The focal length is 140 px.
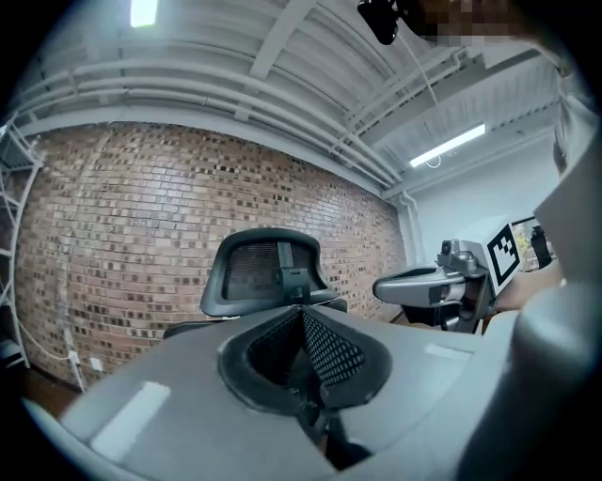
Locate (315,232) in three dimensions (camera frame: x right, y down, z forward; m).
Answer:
(0.151, -0.058, 1.473)

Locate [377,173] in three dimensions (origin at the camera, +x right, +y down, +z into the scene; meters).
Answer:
(1.306, -1.108, 2.130)

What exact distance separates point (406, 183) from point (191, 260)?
3.33 metres

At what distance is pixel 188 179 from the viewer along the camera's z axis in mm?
880

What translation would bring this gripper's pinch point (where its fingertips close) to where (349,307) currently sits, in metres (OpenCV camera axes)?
(0.559, 0.768, 1.411)

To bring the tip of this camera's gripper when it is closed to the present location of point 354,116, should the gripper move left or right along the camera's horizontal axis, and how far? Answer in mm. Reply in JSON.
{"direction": "right", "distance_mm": 634}

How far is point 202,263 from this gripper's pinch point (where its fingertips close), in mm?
1019

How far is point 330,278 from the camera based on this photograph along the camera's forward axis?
1453 millimetres

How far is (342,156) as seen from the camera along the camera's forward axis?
1.73 m

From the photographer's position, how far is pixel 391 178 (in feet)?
7.55

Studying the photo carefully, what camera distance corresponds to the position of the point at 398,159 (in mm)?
2232

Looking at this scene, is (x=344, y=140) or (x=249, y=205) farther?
(x=344, y=140)

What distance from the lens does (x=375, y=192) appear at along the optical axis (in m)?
2.56

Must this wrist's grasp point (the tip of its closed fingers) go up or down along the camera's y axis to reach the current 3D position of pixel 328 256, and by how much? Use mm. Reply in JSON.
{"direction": "down", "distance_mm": 141}

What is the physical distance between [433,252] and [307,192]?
9.008ft

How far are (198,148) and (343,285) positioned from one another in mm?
1994

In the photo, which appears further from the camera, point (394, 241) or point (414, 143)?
point (394, 241)

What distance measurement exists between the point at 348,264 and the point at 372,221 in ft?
3.45

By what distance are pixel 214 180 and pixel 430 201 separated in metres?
3.60

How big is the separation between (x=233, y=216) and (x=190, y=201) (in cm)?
34.8

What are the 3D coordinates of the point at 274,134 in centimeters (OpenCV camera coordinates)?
(-31.6, -121.8, 144.0)

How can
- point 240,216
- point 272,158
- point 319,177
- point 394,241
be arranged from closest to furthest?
1. point 240,216
2. point 272,158
3. point 319,177
4. point 394,241

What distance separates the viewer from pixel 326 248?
1.51m

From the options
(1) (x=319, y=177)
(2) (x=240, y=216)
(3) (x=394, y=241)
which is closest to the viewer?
(2) (x=240, y=216)

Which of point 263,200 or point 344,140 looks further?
point 344,140

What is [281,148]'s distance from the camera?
1.46 m

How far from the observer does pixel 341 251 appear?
163.8 centimetres
